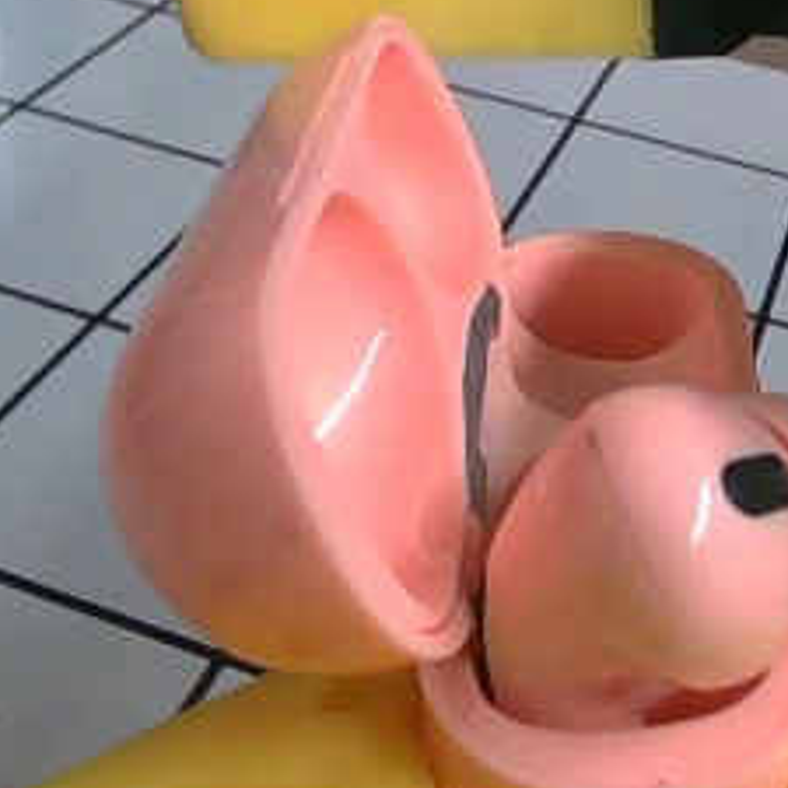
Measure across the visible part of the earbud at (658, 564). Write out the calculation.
Real size: about 1.7 cm
Edge pixels: (658, 386), (658, 719)
Size in pixels = 719 - 386 = 333 px
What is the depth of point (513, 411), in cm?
8.8
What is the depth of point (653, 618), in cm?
6.4
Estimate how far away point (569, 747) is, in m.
0.069
